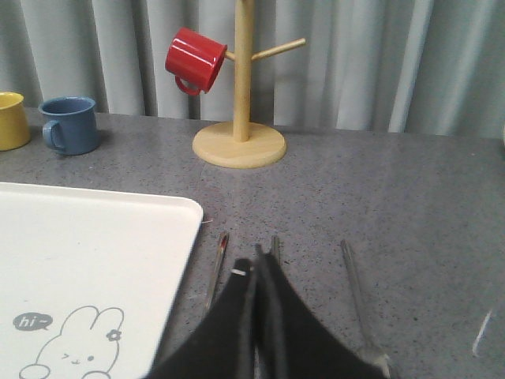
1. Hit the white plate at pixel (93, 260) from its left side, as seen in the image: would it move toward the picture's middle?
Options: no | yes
yes
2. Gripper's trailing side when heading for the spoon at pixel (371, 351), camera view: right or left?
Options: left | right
left
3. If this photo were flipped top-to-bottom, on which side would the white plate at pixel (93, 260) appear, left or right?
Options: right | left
left
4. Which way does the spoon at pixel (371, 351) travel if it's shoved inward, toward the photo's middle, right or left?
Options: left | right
left
